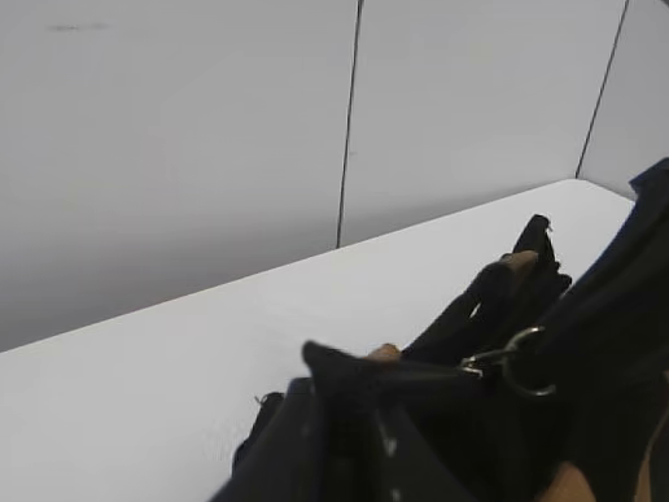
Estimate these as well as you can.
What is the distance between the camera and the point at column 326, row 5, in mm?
591mm
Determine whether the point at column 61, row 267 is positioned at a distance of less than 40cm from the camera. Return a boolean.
false
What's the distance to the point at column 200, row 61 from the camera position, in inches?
21.7in
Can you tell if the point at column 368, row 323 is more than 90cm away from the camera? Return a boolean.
false
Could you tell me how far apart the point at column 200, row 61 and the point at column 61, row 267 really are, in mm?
221mm
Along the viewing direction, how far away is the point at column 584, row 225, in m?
0.772m
